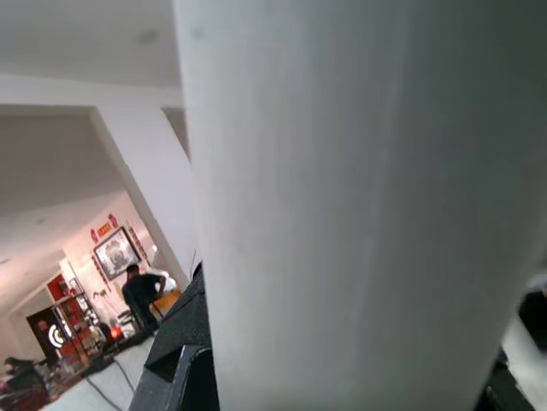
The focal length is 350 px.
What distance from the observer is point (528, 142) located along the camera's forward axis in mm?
47

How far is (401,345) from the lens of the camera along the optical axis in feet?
0.186

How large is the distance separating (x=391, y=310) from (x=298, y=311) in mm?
15

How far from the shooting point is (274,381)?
2.45 inches

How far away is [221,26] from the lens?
4.8 cm

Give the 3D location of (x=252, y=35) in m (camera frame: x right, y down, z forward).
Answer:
(-0.003, -0.022, 0.046)

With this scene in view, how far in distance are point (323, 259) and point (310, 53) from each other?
0.029 meters

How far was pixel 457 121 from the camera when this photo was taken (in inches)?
1.80

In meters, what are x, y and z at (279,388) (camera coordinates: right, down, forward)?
(0.001, 0.033, 0.063)

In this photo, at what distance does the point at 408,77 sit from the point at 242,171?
2.6 centimetres

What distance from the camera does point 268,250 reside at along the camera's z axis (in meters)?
0.054

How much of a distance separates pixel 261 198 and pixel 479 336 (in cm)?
4.4

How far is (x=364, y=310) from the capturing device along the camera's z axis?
0.054m

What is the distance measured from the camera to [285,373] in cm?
6.1

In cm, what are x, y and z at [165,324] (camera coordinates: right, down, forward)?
(-2.4, 2.6, 7.5)

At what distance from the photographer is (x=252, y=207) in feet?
0.173

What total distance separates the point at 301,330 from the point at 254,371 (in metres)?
0.013
